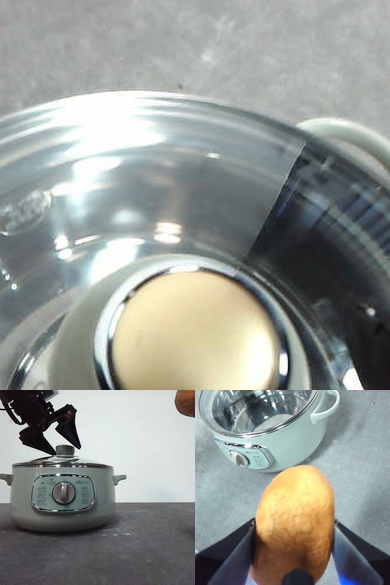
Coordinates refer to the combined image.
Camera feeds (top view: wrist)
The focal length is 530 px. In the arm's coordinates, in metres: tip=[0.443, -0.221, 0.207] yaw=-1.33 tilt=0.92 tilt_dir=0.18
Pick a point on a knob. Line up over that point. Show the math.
Knob: pixel (192, 354)
Going straight down, the gripper lands at: (166, 316)
Gap right in the picture: about 0.005 m
Gap up in the picture: about -0.012 m
Picture right, in the arm's axes = (cos(yaw), sin(yaw)) = (cos(-1.33), sin(-1.33)) = (0.238, -0.971)
Picture up, in the arm's axes = (-sin(yaw), cos(yaw)) = (0.971, 0.238)
Move = gap right * picture right + gap up * picture up = 0.005 * (0.238, -0.971) + (-0.012) * (0.971, 0.238) = (-0.010, -0.008) m
New position = tip + move = (0.443, -0.221) + (-0.010, -0.008) = (0.433, -0.229) m
Length of the move = sqrt((-0.010)^2 + (-0.008)^2) = 0.013 m
Lined up before moving (within 0.02 m)? 0.013 < 0.02, so yes
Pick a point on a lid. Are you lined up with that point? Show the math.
Lid: pixel (136, 173)
Going straight down, the gripper lands at: (166, 316)
Gap right in the picture: about -0.009 m
Gap up in the picture: about 0.089 m
Picture right, in the arm's axes = (cos(yaw), sin(yaw)) = (cos(-1.33), sin(-1.33)) = (0.238, -0.971)
Picture up, in the arm's axes = (-sin(yaw), cos(yaw)) = (0.971, 0.238)
Move = gap right * picture right + gap up * picture up = -0.009 * (0.238, -0.971) + 0.089 * (0.971, 0.238) = (0.084, 0.030) m
New position = tip + move = (0.443, -0.221) + (0.084, 0.030) = (0.527, -0.191) m
Length of the move = sqrt(0.084^2 + 0.030^2) = 0.089 m
Lined up (within 0.02 m)? 0.089 >= 0.02, so no
